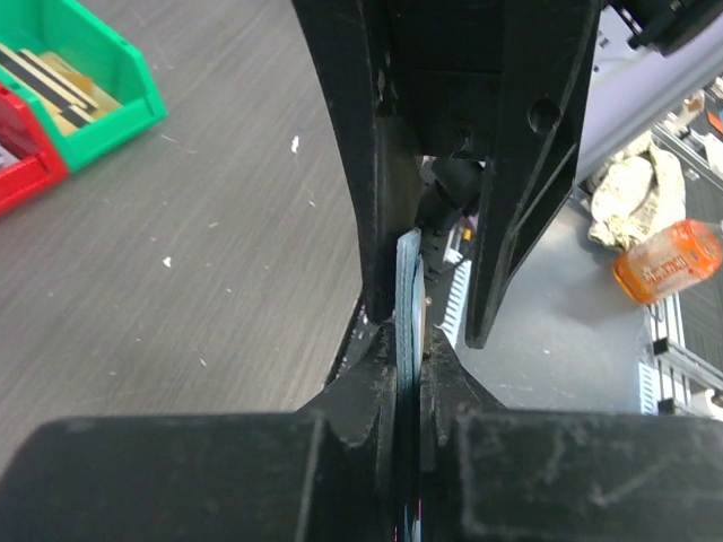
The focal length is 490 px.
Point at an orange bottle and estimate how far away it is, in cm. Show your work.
Location: (676, 260)
Opposite edges: (666, 228), (697, 282)
Size in pixels = √((697 - 666)² + (282 - 228)²) = 62 px
Physical size ≈ 9.8 cm
Distance from the camera = focal length × physical size / size in pixels = 490 × 9.8 / 62 = 77.5 cm
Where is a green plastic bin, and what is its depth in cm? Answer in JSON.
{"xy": [36, 25], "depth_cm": 48.5}
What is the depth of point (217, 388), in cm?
44.3
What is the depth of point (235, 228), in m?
0.526
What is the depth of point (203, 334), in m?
0.458
